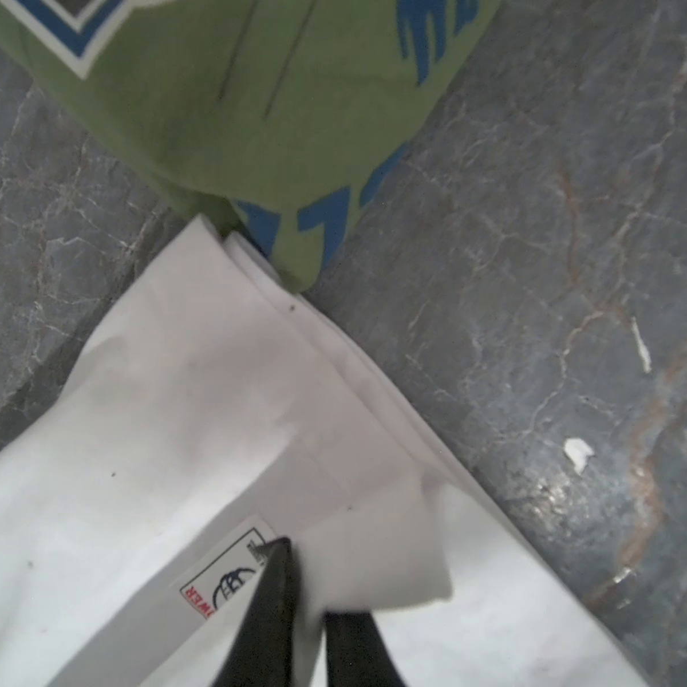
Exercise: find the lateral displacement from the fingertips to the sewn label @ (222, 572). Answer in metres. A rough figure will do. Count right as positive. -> -0.03
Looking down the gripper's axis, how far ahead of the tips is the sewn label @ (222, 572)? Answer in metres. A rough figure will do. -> 0.02
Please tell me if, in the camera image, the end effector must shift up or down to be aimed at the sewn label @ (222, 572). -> down
